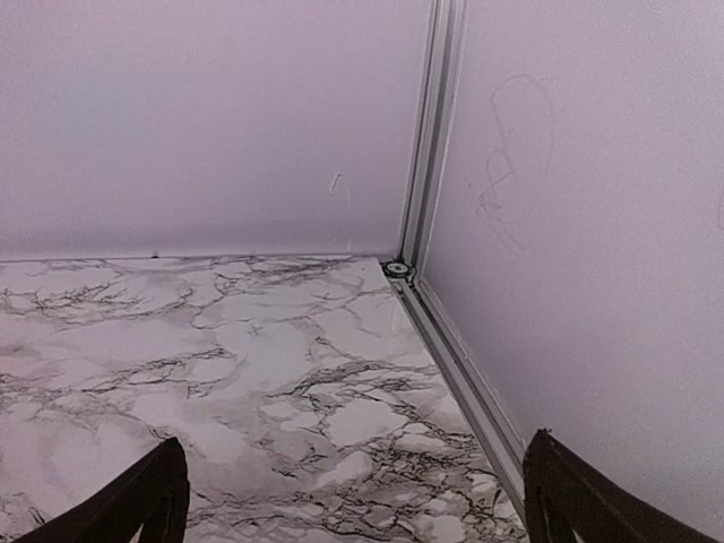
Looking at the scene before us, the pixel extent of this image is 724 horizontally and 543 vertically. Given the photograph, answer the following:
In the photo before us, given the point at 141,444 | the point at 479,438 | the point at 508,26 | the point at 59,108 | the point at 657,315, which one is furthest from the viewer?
the point at 59,108

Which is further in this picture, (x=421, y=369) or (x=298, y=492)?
(x=421, y=369)

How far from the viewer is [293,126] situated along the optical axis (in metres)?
0.439

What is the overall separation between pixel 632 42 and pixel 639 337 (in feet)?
0.617

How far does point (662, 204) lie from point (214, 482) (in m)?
0.314

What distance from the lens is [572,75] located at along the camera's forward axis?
9.33 inches

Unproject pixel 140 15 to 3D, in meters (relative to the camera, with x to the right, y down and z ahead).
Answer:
(-0.241, -0.288, 0.334)

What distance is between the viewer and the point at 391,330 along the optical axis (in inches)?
14.26

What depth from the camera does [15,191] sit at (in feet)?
1.251

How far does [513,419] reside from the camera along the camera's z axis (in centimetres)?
31.5

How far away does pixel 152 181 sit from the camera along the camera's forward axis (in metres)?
0.429

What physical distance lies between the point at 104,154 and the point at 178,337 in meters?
0.263

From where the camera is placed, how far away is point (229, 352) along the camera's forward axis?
310mm

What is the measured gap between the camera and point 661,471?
158mm

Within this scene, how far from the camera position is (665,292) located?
6.87 inches

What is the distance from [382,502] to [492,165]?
0.310 metres

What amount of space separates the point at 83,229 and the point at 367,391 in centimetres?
42.1

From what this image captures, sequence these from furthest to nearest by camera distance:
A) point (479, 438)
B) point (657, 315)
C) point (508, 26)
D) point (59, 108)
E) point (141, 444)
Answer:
point (59, 108) > point (508, 26) > point (479, 438) > point (141, 444) > point (657, 315)

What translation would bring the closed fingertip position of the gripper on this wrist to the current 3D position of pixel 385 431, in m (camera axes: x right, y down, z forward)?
(0.021, 0.061, 0.161)

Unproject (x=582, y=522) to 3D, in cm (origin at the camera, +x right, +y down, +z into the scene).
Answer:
(5.0, 5.5, 6.2)

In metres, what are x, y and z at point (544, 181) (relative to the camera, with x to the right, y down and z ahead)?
(0.155, -0.070, 0.284)

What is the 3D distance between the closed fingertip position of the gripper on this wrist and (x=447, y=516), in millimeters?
151

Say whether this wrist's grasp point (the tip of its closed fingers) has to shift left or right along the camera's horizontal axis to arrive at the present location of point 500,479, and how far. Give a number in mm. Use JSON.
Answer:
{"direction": "right", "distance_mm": 98}

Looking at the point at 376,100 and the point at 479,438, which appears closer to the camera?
the point at 479,438

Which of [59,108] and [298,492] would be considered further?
[59,108]

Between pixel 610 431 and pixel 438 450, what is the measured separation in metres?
0.120

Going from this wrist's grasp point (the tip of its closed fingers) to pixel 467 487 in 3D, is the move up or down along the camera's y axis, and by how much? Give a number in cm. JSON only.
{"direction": "down", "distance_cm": 8.7}
